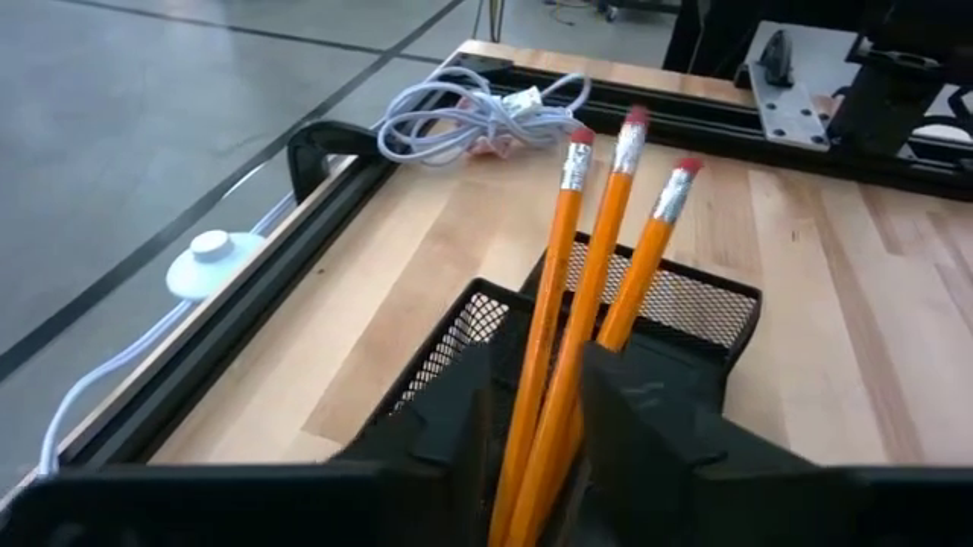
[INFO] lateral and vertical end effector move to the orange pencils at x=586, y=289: 1.7 cm to the right, then 0.5 cm up
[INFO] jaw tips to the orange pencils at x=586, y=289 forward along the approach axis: 3.3 cm
